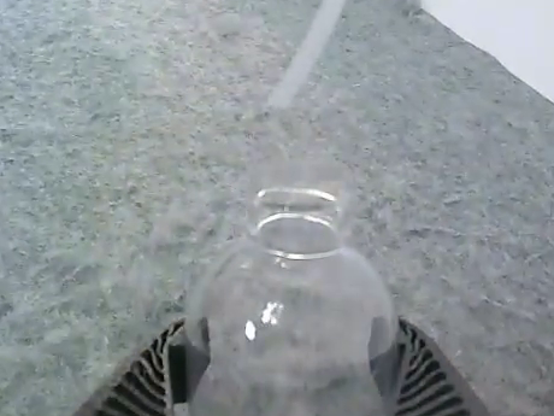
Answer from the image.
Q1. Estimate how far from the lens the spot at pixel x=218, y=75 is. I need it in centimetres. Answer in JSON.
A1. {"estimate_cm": 37.0}

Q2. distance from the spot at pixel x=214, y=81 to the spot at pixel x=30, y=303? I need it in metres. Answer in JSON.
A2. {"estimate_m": 0.184}

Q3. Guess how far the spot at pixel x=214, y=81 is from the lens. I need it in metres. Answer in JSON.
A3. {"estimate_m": 0.365}

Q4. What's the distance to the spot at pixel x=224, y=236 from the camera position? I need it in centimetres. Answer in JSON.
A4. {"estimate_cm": 28.5}

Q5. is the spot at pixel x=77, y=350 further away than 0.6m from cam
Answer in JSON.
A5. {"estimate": false}

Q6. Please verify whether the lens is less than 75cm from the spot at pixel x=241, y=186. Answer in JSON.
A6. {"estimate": true}

